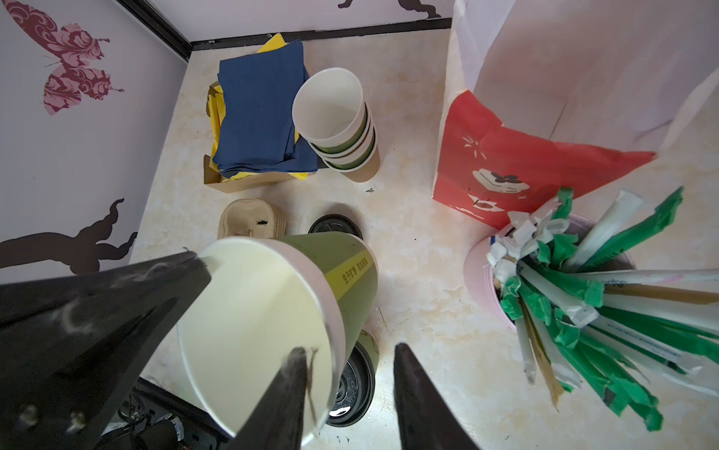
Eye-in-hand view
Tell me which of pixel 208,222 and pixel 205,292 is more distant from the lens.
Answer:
Farther: pixel 208,222
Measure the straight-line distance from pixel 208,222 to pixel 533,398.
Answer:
Around 59.8 cm.
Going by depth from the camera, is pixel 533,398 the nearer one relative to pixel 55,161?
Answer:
Yes
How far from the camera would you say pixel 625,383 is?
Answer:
That's 14.2 cm.
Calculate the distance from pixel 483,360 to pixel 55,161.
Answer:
That's roughly 82.6 cm.
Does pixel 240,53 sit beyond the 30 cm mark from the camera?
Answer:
Yes
